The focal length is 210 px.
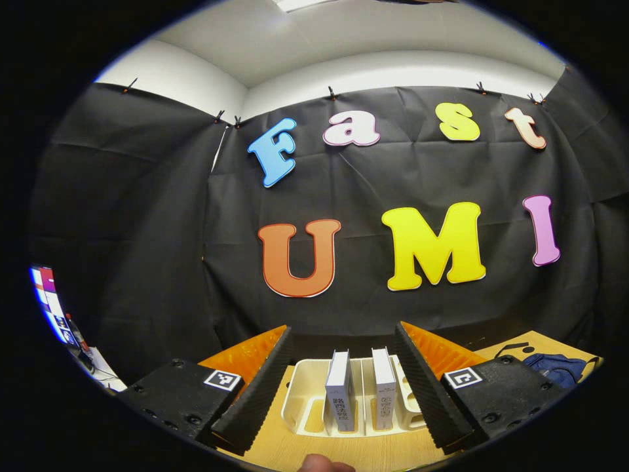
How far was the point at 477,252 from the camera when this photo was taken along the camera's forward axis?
527 millimetres

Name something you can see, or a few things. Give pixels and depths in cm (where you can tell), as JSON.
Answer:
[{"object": "schoolbag", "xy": [552, 367]}, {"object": "black cloth wall", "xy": [388, 275], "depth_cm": 62.6}, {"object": "bookshelf", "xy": [306, 400]}, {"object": "screen", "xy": [51, 305]}]

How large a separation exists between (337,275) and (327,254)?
0.285ft

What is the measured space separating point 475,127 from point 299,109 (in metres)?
0.857

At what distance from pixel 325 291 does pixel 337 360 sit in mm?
359

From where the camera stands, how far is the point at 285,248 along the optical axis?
2.522 ft

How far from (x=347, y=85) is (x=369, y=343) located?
1.384 m

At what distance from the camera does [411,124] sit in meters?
0.692

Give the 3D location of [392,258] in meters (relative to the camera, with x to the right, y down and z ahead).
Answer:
(0.252, 0.084, 0.634)

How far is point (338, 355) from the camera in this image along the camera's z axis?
358mm

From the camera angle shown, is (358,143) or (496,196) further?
(358,143)

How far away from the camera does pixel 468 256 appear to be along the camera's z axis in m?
0.538

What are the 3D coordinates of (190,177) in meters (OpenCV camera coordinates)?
(-0.603, -0.309, 0.824)

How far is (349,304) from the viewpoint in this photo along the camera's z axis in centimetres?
64.6

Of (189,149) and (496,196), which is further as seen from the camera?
(189,149)

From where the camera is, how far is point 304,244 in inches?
29.57

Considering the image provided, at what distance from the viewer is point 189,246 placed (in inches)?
31.15
